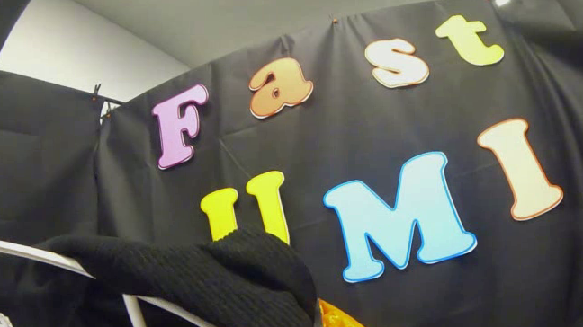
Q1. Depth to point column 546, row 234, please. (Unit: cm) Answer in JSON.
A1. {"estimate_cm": 46.3}

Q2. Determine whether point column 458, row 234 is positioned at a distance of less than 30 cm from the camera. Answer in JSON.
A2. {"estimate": false}

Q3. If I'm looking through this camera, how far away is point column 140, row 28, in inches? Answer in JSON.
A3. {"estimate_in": 87.2}

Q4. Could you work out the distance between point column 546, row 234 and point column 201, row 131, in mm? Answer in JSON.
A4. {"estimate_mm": 1119}

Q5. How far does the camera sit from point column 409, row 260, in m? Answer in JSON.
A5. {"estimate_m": 0.586}

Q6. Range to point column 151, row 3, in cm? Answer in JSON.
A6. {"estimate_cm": 192.7}

